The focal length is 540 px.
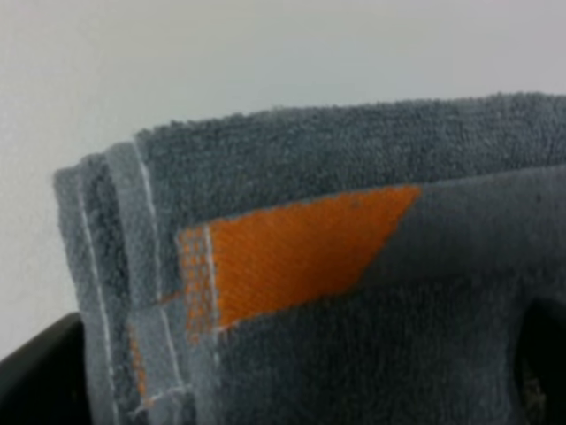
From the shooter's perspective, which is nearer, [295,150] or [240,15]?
[295,150]

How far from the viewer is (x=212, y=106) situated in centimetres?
13.6

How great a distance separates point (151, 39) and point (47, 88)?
2.7 centimetres

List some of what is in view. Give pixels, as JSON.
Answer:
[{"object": "thin pale stitched hem", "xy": [146, 266]}]

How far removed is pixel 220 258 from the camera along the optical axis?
98mm

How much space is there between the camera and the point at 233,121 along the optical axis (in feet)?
0.337

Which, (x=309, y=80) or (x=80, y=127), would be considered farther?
(x=309, y=80)

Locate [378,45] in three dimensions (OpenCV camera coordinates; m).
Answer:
(0.027, -0.046, 0.153)

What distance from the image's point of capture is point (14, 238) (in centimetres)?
11.8

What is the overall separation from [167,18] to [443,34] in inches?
3.16

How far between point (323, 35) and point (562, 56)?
8.2cm

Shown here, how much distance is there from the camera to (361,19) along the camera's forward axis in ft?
0.499

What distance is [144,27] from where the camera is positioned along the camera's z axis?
131 mm

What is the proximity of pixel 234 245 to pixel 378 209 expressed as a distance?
0.098ft

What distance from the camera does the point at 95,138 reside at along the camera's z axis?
0.410 ft

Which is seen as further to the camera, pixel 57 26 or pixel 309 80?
pixel 309 80

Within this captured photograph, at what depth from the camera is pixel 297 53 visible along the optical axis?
0.145 metres

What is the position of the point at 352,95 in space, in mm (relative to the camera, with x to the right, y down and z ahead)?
(20, -32, 150)
